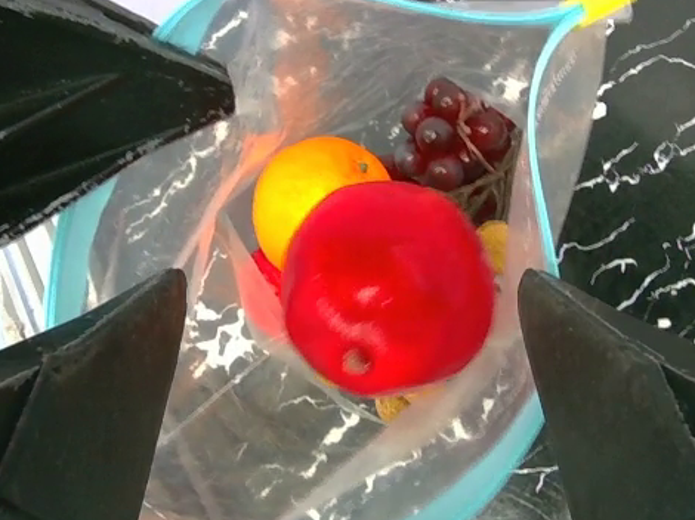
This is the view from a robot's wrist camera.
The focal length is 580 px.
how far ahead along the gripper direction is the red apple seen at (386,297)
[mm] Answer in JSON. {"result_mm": 13}
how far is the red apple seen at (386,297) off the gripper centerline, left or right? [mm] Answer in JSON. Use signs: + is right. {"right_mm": 11}
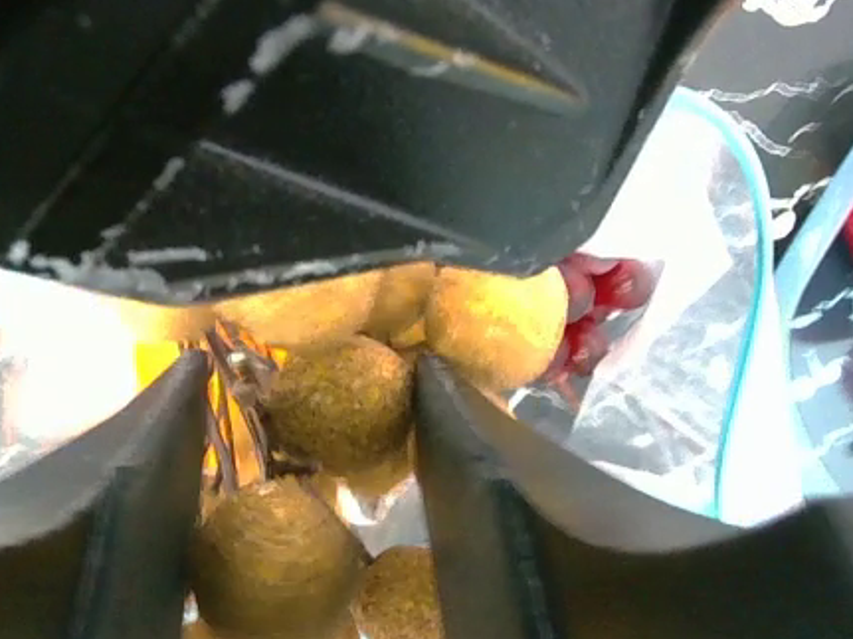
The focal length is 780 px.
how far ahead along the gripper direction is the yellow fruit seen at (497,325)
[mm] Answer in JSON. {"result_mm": 6}
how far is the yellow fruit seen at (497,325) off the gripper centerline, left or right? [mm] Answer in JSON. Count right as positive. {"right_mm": 36}
